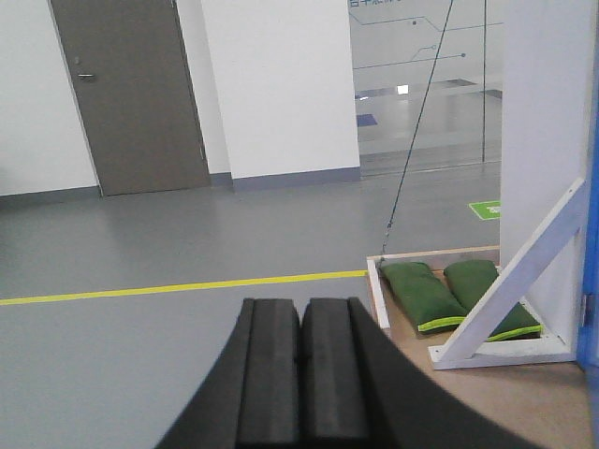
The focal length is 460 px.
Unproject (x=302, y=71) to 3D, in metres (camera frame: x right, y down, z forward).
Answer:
(0.030, -0.948, 3.178)

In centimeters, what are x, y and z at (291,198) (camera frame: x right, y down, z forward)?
(-4.8, -7.2, 319.0)

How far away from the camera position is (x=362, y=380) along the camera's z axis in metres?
0.089

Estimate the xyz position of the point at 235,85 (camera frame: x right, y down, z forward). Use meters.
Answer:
(-0.441, -0.867, 3.238)

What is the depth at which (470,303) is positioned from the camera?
1623 mm

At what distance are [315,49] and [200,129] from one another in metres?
1.099

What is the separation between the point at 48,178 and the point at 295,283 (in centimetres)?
272.2

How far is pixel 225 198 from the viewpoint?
337.9 cm

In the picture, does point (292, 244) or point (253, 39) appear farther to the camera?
point (253, 39)

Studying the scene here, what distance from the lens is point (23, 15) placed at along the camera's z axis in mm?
3381

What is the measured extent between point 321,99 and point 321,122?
15.6cm

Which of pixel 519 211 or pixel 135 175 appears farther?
pixel 135 175

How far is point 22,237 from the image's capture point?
10.260 ft

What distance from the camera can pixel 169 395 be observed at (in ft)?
4.836

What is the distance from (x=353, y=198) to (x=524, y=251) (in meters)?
1.800

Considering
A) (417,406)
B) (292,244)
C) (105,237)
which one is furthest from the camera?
(105,237)

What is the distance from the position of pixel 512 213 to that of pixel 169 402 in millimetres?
1352

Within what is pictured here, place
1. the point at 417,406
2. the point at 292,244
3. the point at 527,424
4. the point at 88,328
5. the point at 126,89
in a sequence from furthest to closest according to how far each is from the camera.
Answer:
1. the point at 126,89
2. the point at 292,244
3. the point at 88,328
4. the point at 527,424
5. the point at 417,406

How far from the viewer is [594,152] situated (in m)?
1.150

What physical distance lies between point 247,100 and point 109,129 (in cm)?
119.2

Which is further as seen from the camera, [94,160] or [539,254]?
[94,160]

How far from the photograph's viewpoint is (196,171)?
371.8 centimetres

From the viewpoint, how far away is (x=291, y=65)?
124.84 inches
